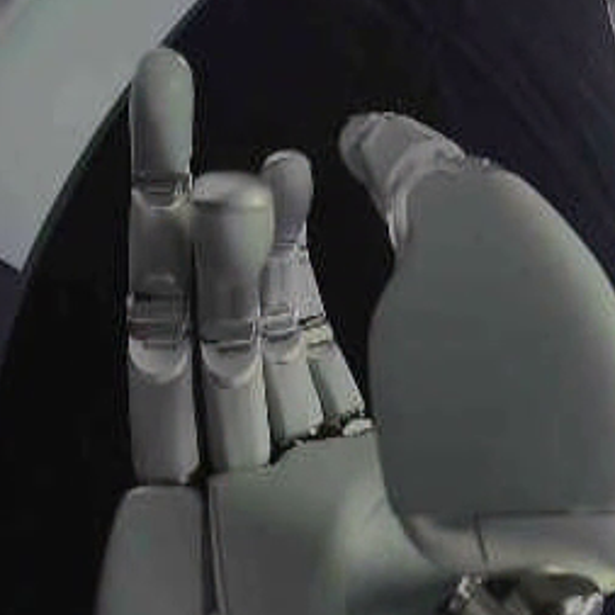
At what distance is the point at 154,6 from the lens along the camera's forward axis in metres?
0.18

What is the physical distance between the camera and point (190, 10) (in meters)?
0.23

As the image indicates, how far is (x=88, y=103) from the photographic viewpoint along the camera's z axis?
178 millimetres

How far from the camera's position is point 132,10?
166 millimetres

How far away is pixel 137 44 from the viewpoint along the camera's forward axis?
192 mm

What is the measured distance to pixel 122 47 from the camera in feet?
0.59
